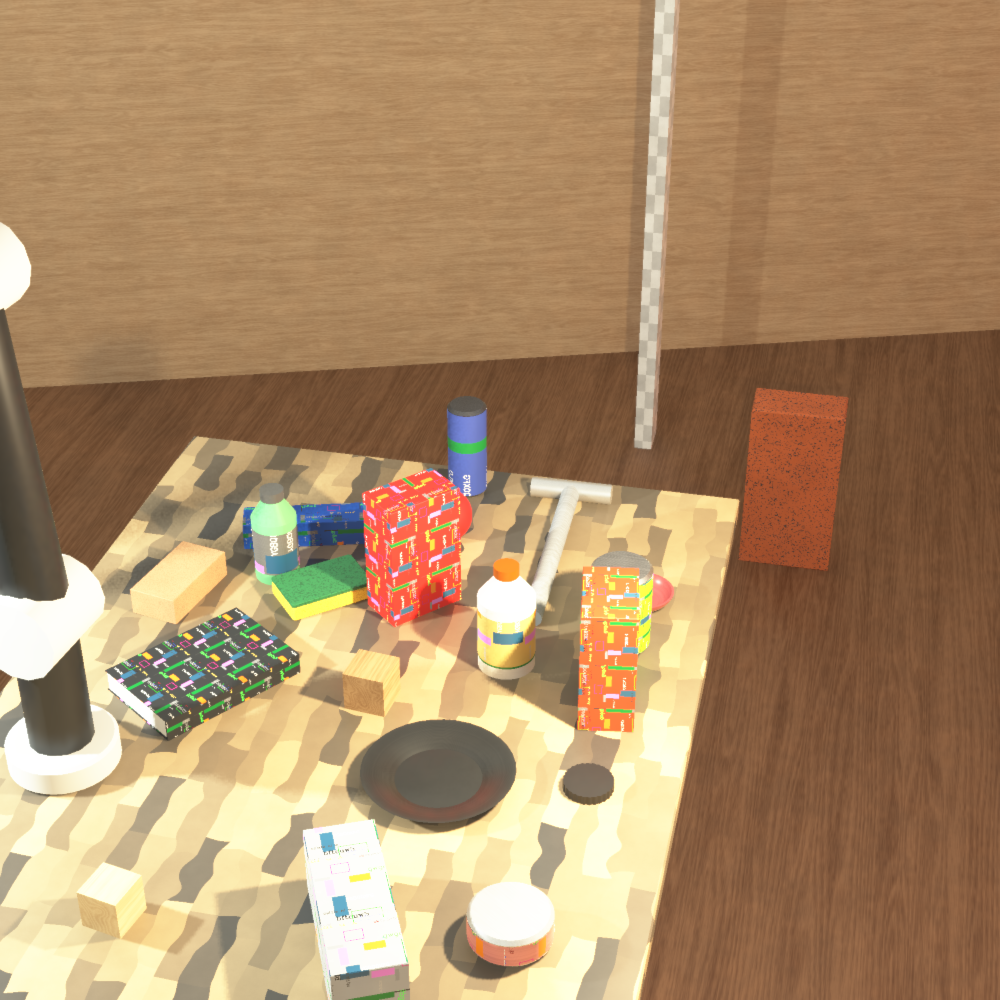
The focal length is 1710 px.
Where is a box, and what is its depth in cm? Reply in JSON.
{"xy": [608, 649], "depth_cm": 187.1}
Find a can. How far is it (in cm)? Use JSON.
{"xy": [510, 924], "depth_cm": 163.6}
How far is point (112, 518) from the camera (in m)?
3.984
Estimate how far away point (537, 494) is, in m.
2.344
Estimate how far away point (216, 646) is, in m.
2.021
